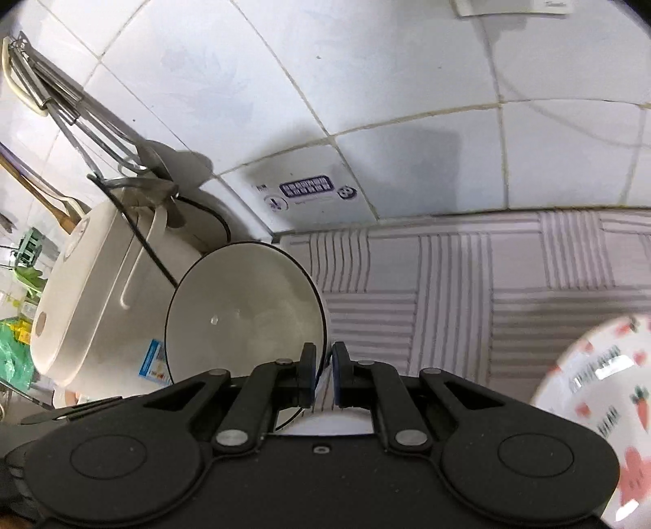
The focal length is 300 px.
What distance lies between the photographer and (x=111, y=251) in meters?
0.253

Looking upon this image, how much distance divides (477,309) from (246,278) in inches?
7.54

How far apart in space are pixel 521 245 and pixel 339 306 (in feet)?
0.633

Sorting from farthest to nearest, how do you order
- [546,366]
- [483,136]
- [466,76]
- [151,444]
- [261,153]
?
[261,153]
[483,136]
[546,366]
[466,76]
[151,444]

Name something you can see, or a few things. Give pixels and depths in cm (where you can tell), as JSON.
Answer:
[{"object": "carrot-patterned dish", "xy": [602, 386]}, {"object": "striped mat", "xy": [488, 285], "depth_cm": 24.3}, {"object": "bowl", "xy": [244, 317], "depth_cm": 19.1}]

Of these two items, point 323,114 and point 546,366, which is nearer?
point 546,366

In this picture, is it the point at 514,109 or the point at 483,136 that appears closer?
the point at 514,109

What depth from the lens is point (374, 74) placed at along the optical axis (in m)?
0.186

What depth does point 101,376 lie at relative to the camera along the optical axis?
0.795 feet

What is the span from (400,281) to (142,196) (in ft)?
0.927

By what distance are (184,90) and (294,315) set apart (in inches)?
9.03

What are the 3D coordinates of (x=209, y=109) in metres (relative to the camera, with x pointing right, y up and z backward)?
(-0.105, 0.163, -0.239)

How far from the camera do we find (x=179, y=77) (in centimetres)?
20.6

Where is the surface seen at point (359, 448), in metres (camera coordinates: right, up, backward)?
(0.008, -0.034, -0.055)

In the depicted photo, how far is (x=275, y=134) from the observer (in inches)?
10.22

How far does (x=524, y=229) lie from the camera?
0.799 ft

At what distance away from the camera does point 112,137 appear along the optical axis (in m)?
0.264

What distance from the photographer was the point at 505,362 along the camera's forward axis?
0.207 m
